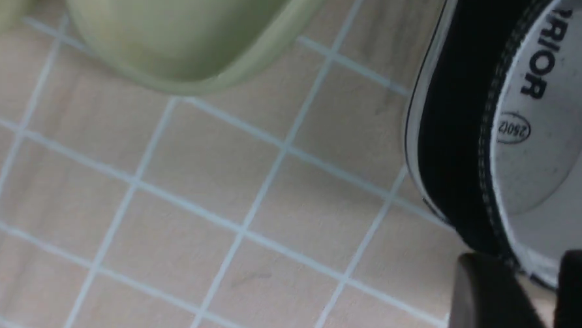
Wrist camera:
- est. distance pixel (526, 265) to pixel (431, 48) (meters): 0.091
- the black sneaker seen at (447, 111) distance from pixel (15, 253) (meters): 0.182
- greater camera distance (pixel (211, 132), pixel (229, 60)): pixel (211, 132)
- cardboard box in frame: no
